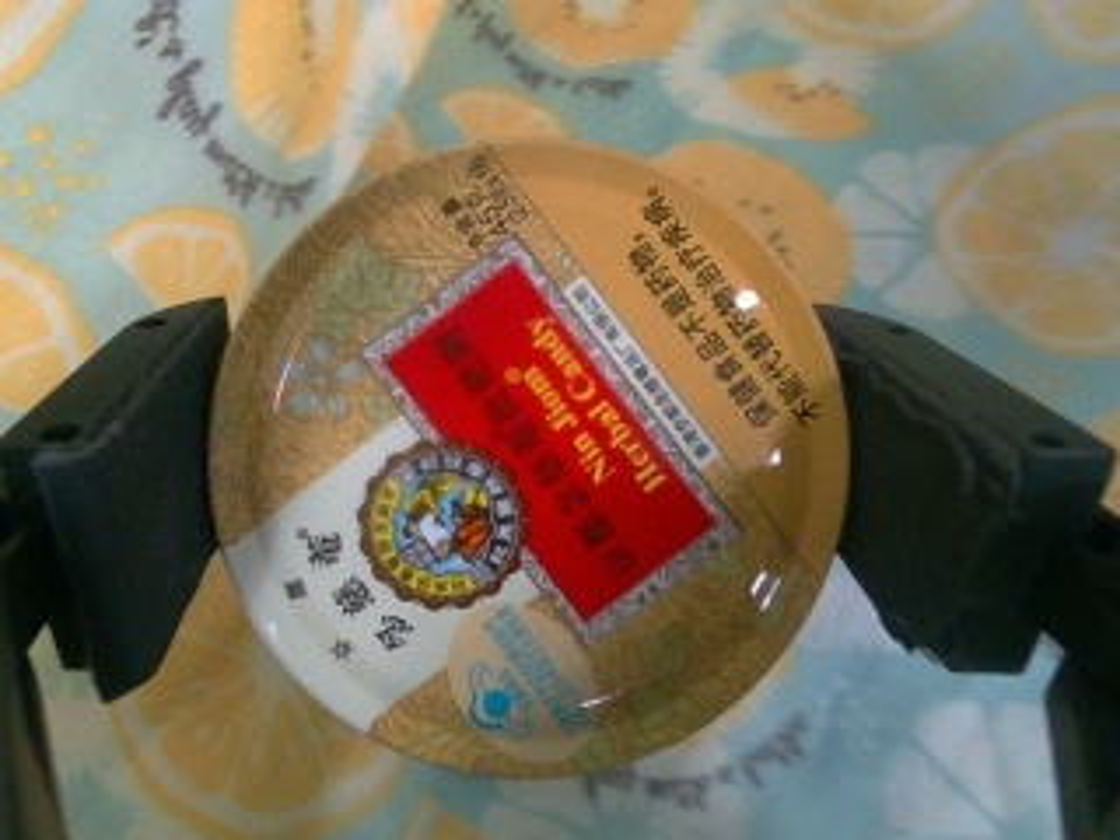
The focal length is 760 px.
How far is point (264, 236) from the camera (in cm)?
15.8
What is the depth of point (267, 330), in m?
0.076
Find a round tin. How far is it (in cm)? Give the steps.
Pixel: (530, 435)
Edges: (211, 458), (845, 458)
Size in the image = 845 - 211 = 634 px
Physical size: about 6.3 cm
Depth = focal length * physical size / size in the image = 760 * 6.3 / 634 = 7.6 cm
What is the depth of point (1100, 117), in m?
0.148
